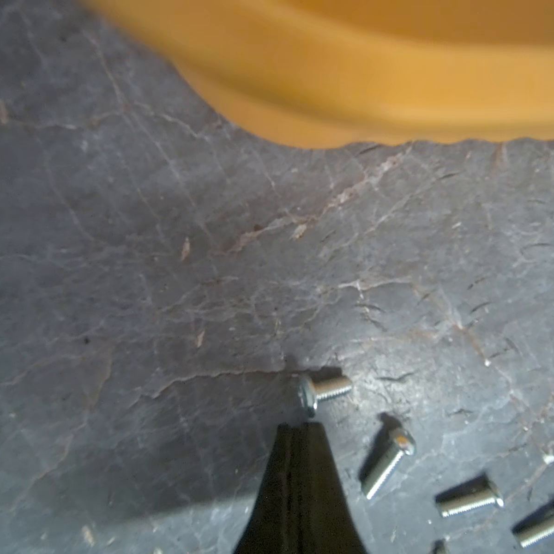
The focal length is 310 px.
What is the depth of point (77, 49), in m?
0.08
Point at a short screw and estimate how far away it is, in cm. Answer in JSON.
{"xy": [484, 497], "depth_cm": 11.0}
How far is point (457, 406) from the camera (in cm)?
10.7
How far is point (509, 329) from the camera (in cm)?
10.7
